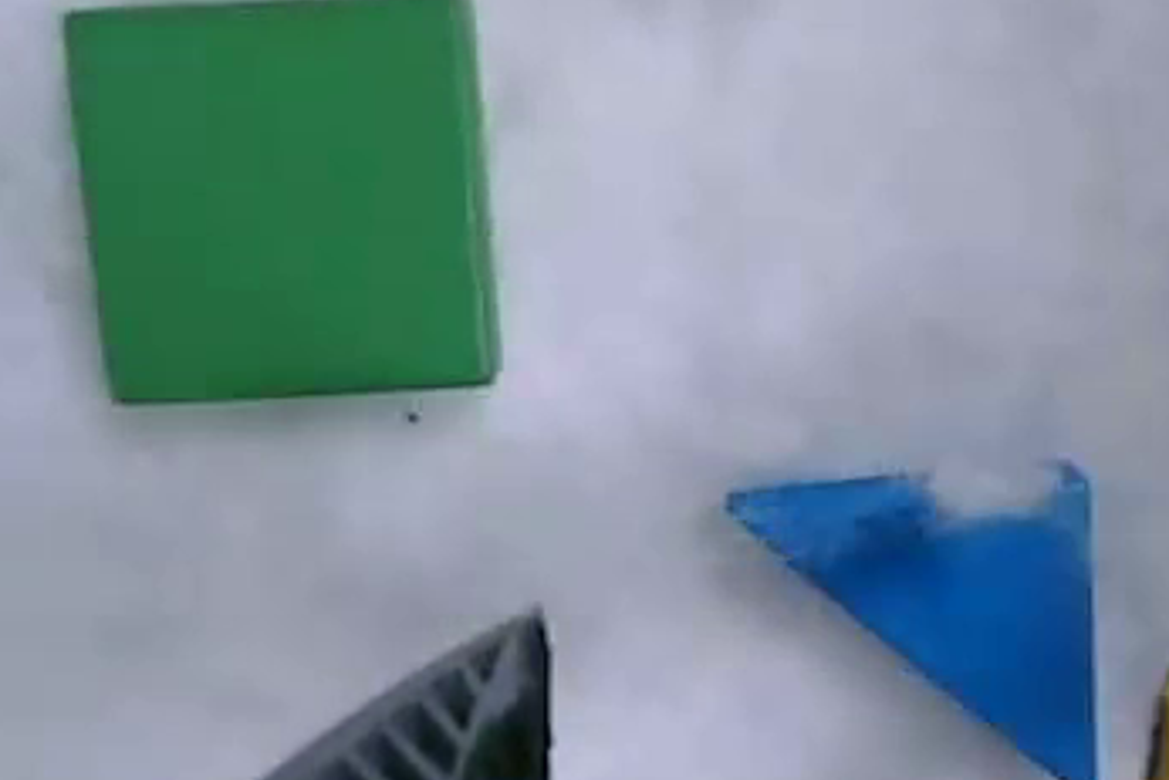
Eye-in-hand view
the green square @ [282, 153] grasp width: 3.6 cm
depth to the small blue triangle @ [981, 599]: 14.9 cm
